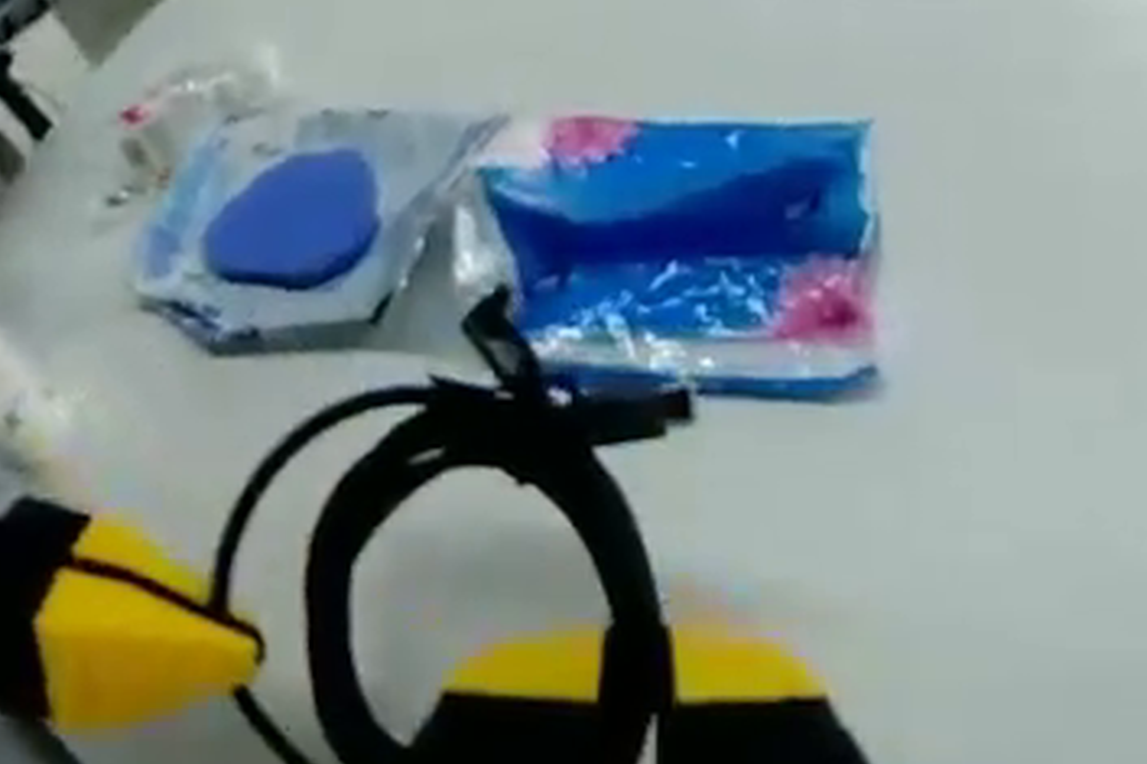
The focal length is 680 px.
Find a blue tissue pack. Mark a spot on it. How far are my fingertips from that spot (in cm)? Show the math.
Where the fingertips would meet: at (686, 605), depth ≈ 12.8 cm
Blue tissue pack: at (680, 251), depth ≈ 21.9 cm
Ahead = object depth - fingertip depth = 21.9 - 12.8 = 9.1 cm
Right of the fingertips ≈ 0.5 cm
Down from the fingertips ≈ -8.0 cm
Distance = sqrt(ahead^2 + right^2 + down^2) = sqrt(9.1^2 + 0.5^2 + (-8.0)^2) = 12.1 cm
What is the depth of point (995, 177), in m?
0.219
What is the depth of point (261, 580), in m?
0.203
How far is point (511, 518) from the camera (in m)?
0.196
